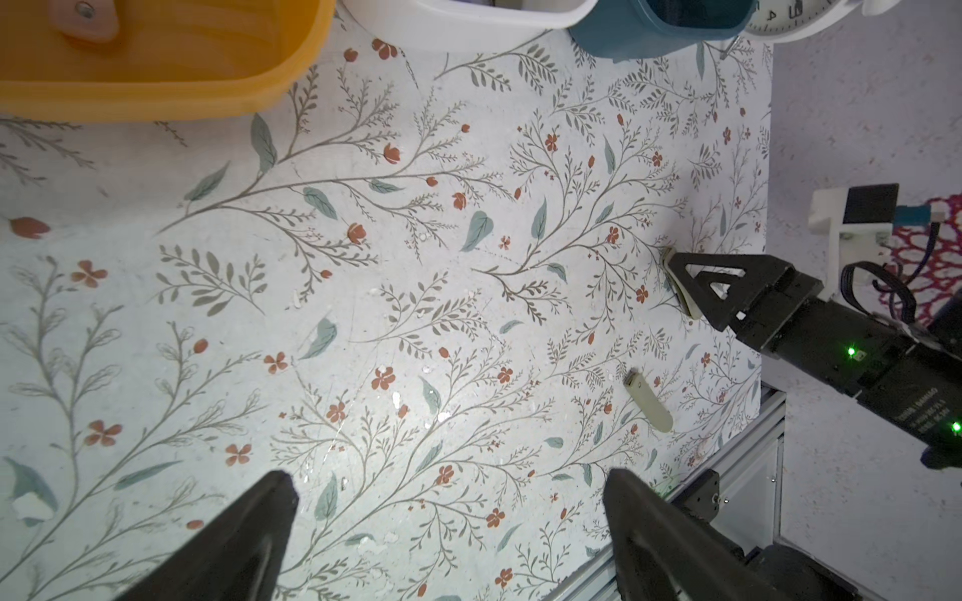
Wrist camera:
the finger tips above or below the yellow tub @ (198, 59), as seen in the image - below
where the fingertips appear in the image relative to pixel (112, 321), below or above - below
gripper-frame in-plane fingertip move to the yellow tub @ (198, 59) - left by 126 millimetres, up by 112 millimetres
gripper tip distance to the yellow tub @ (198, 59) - 215 millimetres
